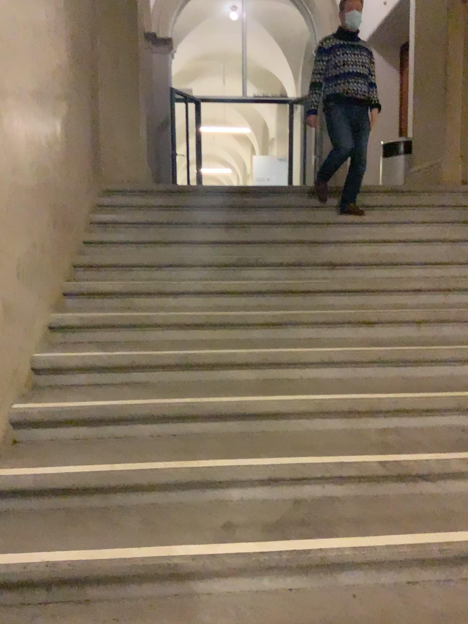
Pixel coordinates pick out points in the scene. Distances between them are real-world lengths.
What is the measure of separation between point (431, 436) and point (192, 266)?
1865 millimetres

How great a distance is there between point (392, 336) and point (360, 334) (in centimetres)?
17

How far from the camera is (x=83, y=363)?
257 cm

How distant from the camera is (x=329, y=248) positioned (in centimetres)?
365

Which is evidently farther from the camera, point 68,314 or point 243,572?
point 68,314

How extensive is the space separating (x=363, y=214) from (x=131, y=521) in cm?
318

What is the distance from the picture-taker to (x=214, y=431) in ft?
7.35

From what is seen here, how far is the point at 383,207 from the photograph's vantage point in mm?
4438

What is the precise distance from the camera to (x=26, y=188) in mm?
2451

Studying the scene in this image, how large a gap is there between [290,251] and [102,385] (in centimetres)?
172

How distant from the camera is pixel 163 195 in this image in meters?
4.65

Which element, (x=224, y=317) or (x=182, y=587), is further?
(x=224, y=317)

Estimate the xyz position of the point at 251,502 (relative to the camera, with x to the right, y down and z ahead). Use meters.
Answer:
(0.07, 0.75, 1.98)

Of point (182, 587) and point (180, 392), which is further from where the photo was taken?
point (180, 392)

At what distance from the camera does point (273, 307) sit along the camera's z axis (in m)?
3.05

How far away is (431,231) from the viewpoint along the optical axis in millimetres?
3930

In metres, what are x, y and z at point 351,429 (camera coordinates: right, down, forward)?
(0.52, 0.54, 2.26)

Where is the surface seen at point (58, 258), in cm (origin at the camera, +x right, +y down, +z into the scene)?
(-102, -27, 302)

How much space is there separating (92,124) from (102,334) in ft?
7.10

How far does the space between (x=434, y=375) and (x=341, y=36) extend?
2.83m

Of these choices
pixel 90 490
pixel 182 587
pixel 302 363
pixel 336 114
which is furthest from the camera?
pixel 336 114

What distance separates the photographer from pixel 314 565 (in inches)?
67.2

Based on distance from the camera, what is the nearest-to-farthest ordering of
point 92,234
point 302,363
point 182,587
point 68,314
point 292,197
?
point 182,587 < point 302,363 < point 68,314 < point 92,234 < point 292,197
